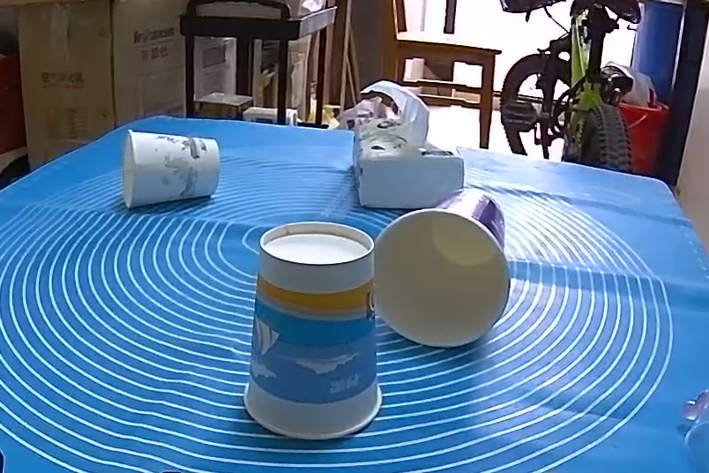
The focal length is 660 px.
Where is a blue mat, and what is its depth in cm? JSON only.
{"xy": [66, 313], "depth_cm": 38.7}
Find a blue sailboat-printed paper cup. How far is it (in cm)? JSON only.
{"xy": [313, 344], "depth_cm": 28.4}
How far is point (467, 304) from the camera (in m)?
0.362
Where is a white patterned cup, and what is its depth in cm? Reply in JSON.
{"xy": [169, 168], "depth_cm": 51.8}
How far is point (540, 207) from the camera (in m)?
0.593
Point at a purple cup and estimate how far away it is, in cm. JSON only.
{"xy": [445, 278], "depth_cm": 36.0}
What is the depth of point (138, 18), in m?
0.937
